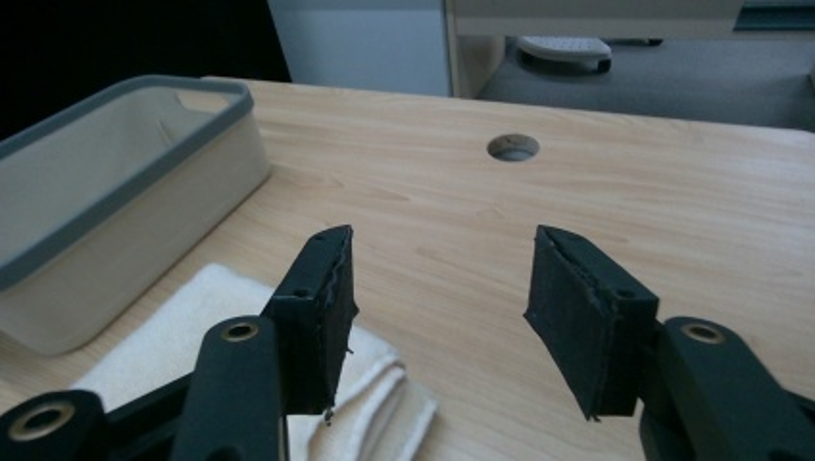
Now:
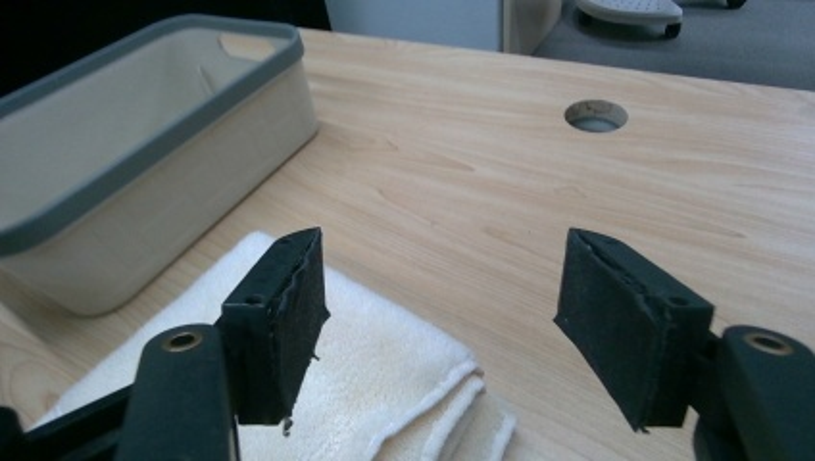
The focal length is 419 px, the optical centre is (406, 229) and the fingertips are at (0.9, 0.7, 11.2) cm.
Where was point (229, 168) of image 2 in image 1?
[188, 210]
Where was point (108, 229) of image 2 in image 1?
[75, 271]
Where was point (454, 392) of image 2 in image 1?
[378, 380]
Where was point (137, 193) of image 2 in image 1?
[102, 236]
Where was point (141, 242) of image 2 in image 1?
[106, 282]
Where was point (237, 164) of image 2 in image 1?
[195, 206]
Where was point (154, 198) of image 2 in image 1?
[118, 241]
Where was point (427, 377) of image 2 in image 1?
[356, 369]
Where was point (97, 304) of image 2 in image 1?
[62, 343]
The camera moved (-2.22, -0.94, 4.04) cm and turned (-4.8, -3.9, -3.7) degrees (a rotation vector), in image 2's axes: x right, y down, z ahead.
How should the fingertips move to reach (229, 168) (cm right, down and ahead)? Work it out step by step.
In image 1: (188, 210)
Lens distortion: small
With the camera's turn undone = (188, 210) rotated by (4.8, 3.9, 3.7) degrees = (224, 163)
Parallax in x = 224 - 229 = -5 px, too small to triangulate
Estimated depth: about 31.2 cm
Right of the camera = (x - centre x) * depth / focal length = (229 - 406) * 31.2 / 419 = -13.2 cm
Down from the camera = (y - centre y) * depth / focal length = (168 - 229) * 31.2 / 419 = -4.5 cm
From the fingertips = (right, down, depth) - fingertips = (-13.2, -4.5, 31.2) - (0.9, 0.7, 11.2) = (-14.1, -5.2, 20.0) cm
Is that point where the fingertips would close? no
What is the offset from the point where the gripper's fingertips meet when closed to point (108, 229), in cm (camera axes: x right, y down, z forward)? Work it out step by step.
In image 1: (75, 271)
Lens distortion: small
With the camera's turn undone = (75, 271) rotated by (4.8, 3.9, 3.7) degrees = (119, 215)
Parallax in y = 215 - 229 = -14 px
Pixels from centre = 215 - 229 = -14 px
Depth = (focal length * move down - pixels from centre * move ahead) / parallax = (419 * (-0.94) - (-14) * 4.04) / (-14) = (-393.86 - (-56.56)) / (-14) = -337.3 / (-14) = 24.1 cm
Right of the camera: about -17.3 cm
Down from the camera: about 0.0 cm
From the fingertips = (right, down, depth) - fingertips = (-17.3, 0.0, 24.1) - (0.9, 0.7, 11.2) = (-18.2, -0.7, 12.9) cm
Is that point where the fingertips would close? no
